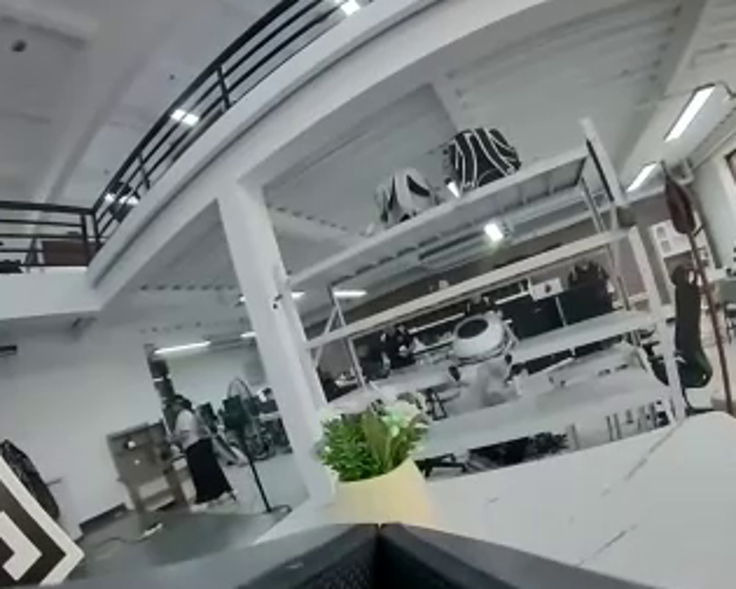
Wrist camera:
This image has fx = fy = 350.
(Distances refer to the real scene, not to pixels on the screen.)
Measure the straight-line distance from the point at 255,319 to the point at 622,386.
Answer:
My estimate is 7.3 feet.
Estimate the distance from the camera to the point at 188,527.
Answer:
It's roughly 8.3 feet from the lens.
Are the camera and the point at 272,262 more than 3 feet apart? Yes or no?
Answer:
yes
Where along the depth axis is the point at 260,162, counting from the camera?
Answer:
The point at 260,162 sits about 7.3 feet away.
I want to know how far the point at 622,386 is from the camera.
Answer:
That's 5.2 feet.
Depth to the point at 255,319, please.
Answer:
Close to 7.4 feet.
If I'm looking through this camera, how far away is the point at 108,522?
Answer:
10.5 feet from the camera.
